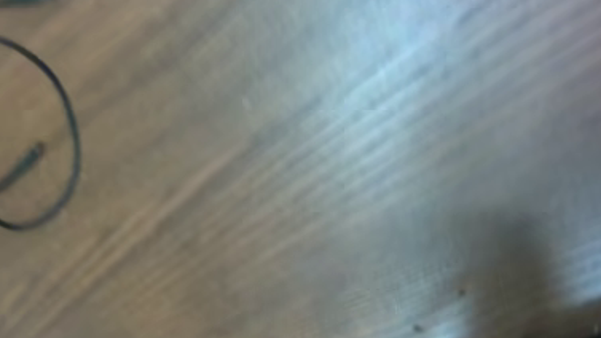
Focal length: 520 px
Question: In terms of distance to the camera, which is greater: the spot at pixel [361, 90] or the spot at pixel [244, 327]? Reply in plain English.
Answer: The spot at pixel [244, 327] is farther.

Question: What's the range from the camera to the spot at pixel [72, 15]? Reply in plain English.
Answer: Around 380 millimetres.

Question: What's the depth of the spot at pixel [431, 136] in this frame? Reply in plain English.
Answer: About 322 millimetres from the camera.

Question: From the camera, how far is the spot at pixel [203, 251]? Reply in plain English.
Answer: 386 millimetres from the camera.

Question: Find the depth of the spot at pixel [313, 144]. Reply in plain English.
Answer: Somewhere near 345 millimetres.

